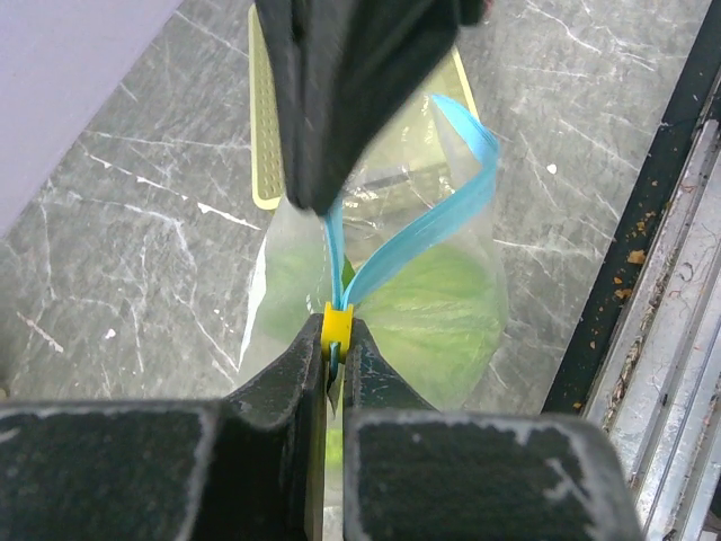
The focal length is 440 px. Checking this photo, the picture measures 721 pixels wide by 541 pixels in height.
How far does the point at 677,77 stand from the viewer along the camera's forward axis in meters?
0.427

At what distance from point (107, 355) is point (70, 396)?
0.058 meters

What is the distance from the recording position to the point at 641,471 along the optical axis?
1.048 ft

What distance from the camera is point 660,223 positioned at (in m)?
0.389

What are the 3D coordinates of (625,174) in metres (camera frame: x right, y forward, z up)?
(0.246, 0.404, 0.092)

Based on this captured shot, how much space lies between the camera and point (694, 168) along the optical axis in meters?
0.390

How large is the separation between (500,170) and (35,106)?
23.98 inches

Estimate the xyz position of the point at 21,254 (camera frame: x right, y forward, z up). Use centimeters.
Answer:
(-45.2, 58.4, 2.6)

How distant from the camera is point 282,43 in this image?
0.383ft

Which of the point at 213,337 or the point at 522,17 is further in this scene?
the point at 522,17

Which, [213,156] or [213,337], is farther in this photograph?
[213,156]

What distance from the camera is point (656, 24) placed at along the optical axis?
0.456 meters

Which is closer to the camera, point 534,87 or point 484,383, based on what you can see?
point 484,383

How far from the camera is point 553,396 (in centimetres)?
36.1

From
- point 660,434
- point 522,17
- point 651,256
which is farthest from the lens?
point 522,17

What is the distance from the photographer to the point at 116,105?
64.8 cm

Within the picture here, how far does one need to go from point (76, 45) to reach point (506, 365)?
0.688 m

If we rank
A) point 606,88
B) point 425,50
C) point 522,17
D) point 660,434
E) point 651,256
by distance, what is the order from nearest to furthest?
point 425,50 < point 660,434 < point 651,256 < point 606,88 < point 522,17

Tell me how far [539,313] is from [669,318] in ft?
0.325

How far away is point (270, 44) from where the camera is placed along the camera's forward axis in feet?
0.391

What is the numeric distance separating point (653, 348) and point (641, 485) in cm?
10.3

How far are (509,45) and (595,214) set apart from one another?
9.09 inches

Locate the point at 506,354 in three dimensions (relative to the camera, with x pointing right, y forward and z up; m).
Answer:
(0.125, 0.375, -0.069)
